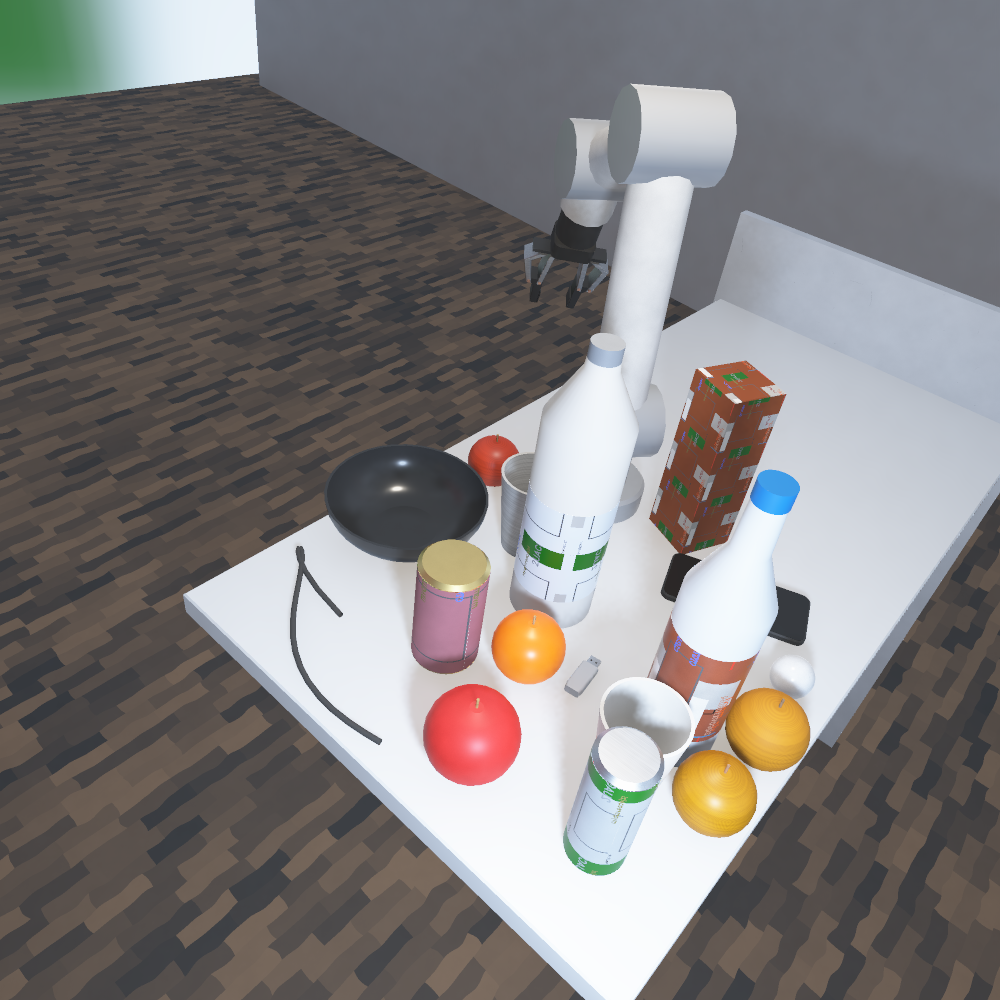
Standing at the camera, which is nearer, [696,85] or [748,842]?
[748,842]

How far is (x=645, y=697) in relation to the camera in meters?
0.702

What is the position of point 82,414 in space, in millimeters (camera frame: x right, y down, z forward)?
(-1192, -244, 2367)

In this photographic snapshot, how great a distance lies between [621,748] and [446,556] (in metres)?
0.237

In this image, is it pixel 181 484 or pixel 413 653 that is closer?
pixel 413 653

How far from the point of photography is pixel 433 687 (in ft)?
2.566

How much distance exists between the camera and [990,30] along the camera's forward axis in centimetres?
229.9

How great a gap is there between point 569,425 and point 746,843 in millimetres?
1221

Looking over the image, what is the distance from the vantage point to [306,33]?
4484 mm

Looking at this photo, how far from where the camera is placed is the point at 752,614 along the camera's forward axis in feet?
2.051

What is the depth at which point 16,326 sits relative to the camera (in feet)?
8.772

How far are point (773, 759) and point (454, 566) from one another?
1.060 ft

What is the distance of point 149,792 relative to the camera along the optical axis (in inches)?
60.43

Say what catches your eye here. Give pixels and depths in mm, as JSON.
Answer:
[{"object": "bottle", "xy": [575, 487], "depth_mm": 736}, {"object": "ball", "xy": [792, 676], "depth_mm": 797}]

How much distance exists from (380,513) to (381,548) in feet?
0.382

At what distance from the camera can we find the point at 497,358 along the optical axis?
2.878m

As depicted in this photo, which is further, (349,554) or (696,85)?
(696,85)

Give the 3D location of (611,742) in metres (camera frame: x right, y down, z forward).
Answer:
(0.081, 0.176, 0.601)
